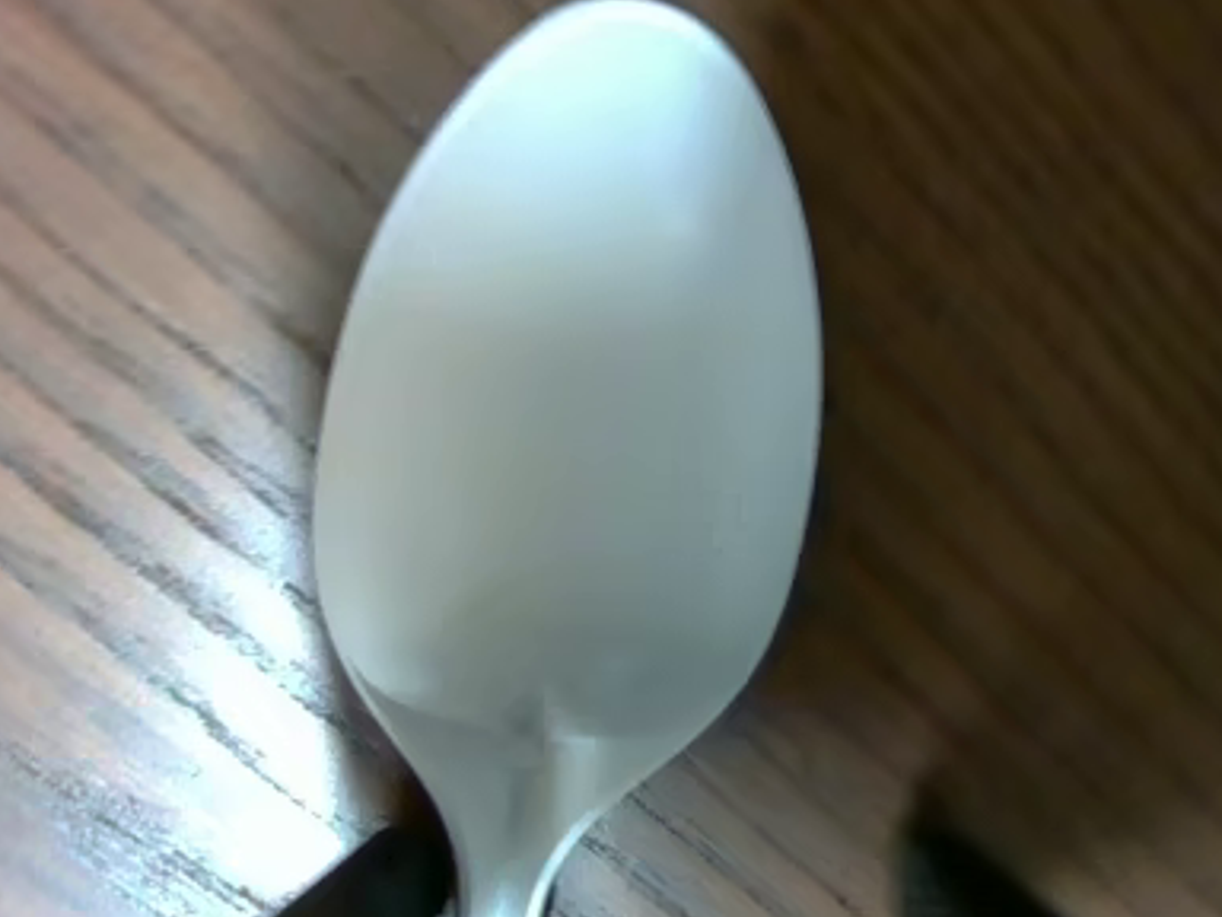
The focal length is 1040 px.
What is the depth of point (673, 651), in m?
0.082
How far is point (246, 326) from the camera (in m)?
0.079
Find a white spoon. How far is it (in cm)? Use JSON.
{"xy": [577, 383], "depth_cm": 7.6}
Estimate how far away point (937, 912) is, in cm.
8.2
